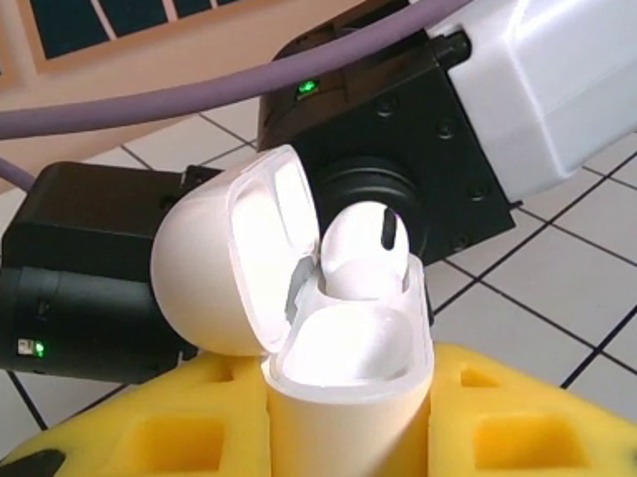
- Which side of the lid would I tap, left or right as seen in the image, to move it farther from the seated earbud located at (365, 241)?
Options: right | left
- right
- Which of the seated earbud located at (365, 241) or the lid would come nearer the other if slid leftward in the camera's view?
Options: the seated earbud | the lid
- the seated earbud
